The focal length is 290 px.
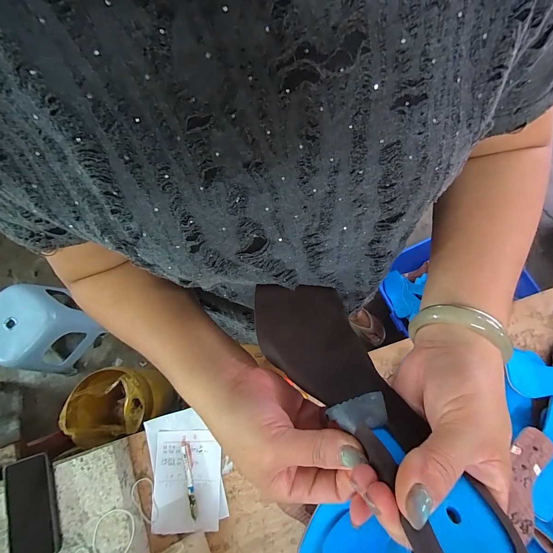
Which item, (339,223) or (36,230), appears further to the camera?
(36,230)

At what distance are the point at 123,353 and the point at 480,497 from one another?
146.9 cm

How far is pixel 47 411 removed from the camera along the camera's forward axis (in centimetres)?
124.6

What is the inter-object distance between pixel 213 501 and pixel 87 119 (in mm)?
652

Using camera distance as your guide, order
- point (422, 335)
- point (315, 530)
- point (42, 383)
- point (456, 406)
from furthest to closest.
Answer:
point (42, 383) → point (315, 530) → point (422, 335) → point (456, 406)

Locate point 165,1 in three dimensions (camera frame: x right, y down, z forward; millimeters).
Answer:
(-45, -113, 126)

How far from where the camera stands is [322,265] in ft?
0.78

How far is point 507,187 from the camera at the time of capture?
0.23 m

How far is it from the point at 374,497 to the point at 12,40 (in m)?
0.25

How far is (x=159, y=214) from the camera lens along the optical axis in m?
0.17

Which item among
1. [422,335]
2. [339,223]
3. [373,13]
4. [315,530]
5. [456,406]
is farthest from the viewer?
[315,530]

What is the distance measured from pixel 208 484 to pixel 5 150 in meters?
0.62

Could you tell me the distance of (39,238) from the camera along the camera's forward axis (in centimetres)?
23.4

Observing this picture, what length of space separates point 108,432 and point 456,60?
55.43 inches

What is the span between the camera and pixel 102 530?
0.51 meters

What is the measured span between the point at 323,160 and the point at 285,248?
0.06 metres

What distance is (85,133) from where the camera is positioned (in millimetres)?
140

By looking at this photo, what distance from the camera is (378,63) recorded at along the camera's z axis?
0.14 m

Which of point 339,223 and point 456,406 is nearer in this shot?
point 456,406

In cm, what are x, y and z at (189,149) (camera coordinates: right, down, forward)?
(-4.4, -6.4, 15.3)

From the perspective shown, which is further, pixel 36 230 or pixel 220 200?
pixel 36 230

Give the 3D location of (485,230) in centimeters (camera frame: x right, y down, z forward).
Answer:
(17.1, -3.7, 22.5)

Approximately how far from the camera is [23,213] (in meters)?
0.20
